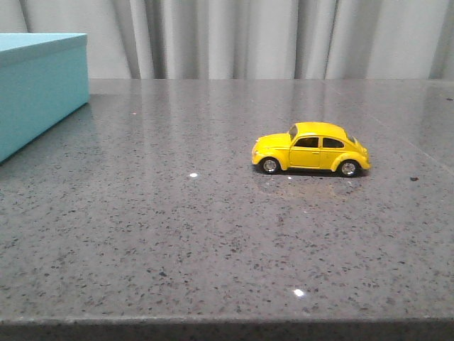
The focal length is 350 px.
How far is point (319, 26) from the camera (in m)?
0.717
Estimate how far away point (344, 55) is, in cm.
74.1
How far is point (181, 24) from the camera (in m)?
0.738
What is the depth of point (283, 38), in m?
0.717
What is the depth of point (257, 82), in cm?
77.2
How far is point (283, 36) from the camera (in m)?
0.716
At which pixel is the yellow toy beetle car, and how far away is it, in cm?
(327, 146), 30.4 cm
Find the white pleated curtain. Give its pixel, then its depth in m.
(128, 39), 0.791 m
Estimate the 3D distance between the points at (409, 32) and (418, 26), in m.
0.019
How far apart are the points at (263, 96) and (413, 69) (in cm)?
33.0
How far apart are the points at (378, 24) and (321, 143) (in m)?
0.616
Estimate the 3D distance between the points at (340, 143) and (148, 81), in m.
0.557
